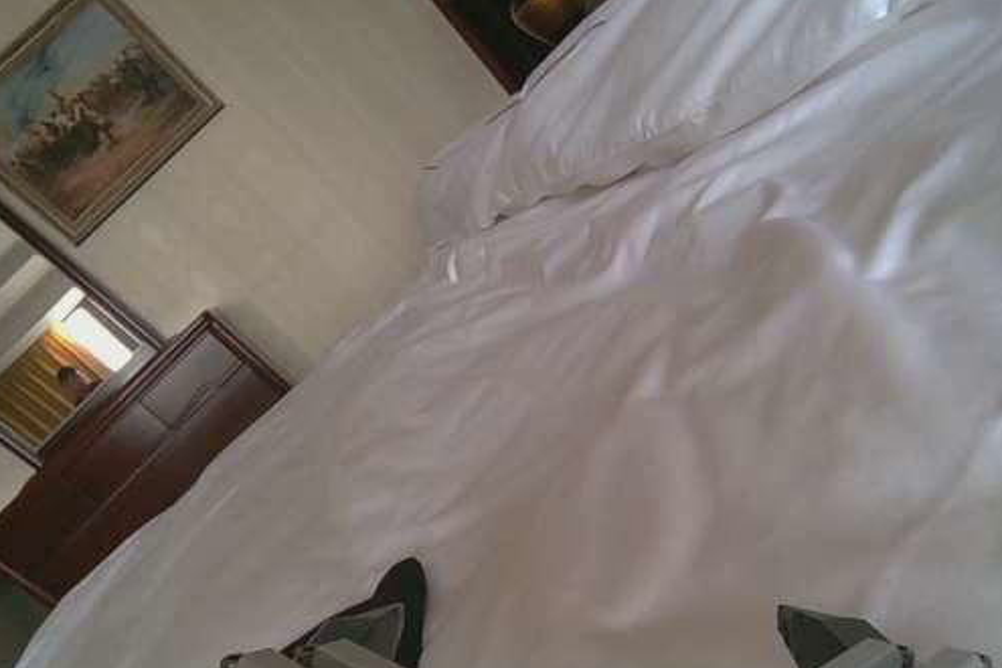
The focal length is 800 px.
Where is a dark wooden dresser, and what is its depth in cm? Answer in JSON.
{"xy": [142, 444], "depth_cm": 279.3}
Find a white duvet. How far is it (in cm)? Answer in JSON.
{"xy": [861, 343], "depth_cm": 28.0}
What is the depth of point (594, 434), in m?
0.388
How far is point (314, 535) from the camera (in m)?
0.633
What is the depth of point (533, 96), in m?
0.893
